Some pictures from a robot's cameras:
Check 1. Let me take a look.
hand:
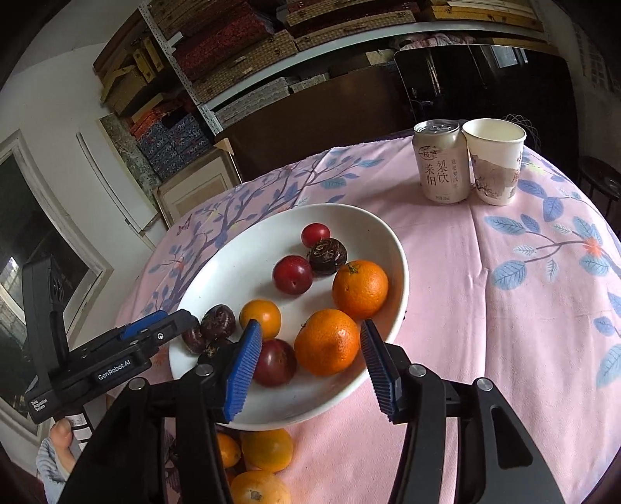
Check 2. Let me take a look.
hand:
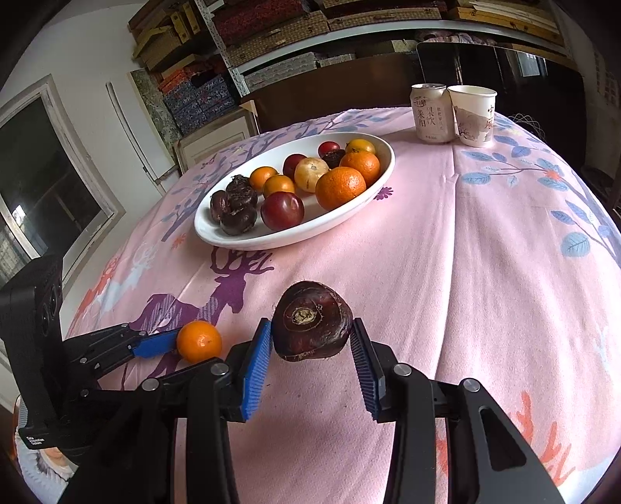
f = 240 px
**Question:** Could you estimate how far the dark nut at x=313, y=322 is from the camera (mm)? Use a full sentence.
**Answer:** Looking through the camera, the dark nut at x=313, y=322 is about 115 millimetres away.

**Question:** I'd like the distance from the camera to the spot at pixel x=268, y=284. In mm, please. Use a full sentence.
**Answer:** The camera is separated from the spot at pixel x=268, y=284 by 206 millimetres.

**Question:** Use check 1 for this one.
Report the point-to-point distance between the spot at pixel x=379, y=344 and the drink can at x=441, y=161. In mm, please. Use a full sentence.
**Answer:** The estimated distance from the drink can at x=441, y=161 to the spot at pixel x=379, y=344 is 213 millimetres.

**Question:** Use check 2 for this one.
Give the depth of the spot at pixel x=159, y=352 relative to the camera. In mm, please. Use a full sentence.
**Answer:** Along the camera's viewing axis, the spot at pixel x=159, y=352 is 163 millimetres out.

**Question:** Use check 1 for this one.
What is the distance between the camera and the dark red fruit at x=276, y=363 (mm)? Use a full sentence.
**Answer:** Along the camera's viewing axis, the dark red fruit at x=276, y=363 is 156 millimetres out.

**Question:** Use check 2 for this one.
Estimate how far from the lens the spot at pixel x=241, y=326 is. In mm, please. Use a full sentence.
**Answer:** The spot at pixel x=241, y=326 sits 184 millimetres from the camera.

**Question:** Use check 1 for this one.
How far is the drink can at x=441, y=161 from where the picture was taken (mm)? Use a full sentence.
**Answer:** Judging by eye, the drink can at x=441, y=161 is 208 millimetres from the camera.

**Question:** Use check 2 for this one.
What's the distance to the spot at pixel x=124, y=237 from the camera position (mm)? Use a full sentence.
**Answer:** Judging by eye, the spot at pixel x=124, y=237 is 1048 millimetres from the camera.

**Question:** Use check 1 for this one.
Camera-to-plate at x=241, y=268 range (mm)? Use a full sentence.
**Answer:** Judging by eye, the plate at x=241, y=268 is 304 millimetres from the camera.

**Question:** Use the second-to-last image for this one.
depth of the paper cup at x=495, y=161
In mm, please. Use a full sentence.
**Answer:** The camera depth at the paper cup at x=495, y=161 is 167 millimetres.

